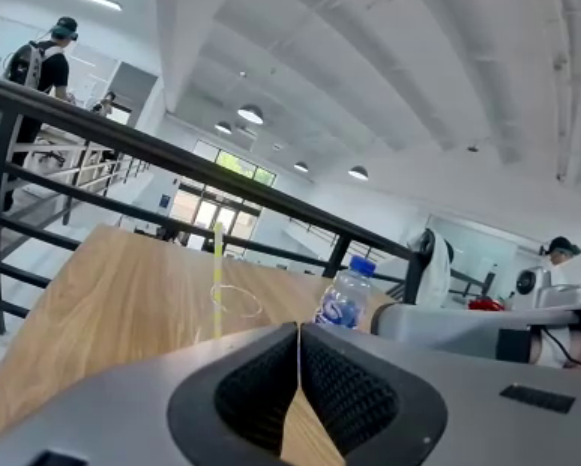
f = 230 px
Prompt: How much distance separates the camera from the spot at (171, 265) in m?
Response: 0.6

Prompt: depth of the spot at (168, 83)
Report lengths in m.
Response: 3.8

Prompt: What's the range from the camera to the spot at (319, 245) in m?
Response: 8.5

